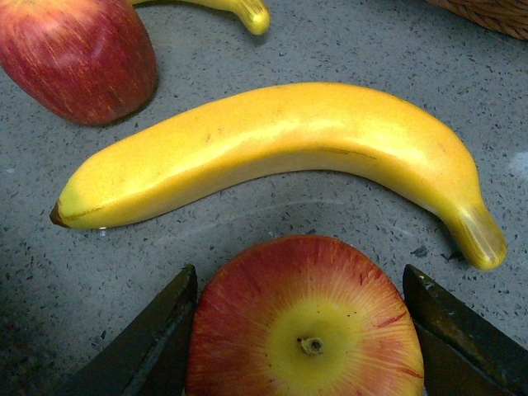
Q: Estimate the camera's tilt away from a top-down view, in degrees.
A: about 25°
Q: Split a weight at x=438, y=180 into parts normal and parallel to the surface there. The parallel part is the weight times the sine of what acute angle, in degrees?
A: about 36°
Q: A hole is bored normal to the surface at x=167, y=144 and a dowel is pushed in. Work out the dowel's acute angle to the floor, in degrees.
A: about 81°
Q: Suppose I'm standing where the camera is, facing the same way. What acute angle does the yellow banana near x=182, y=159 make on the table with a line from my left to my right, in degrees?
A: about 6°
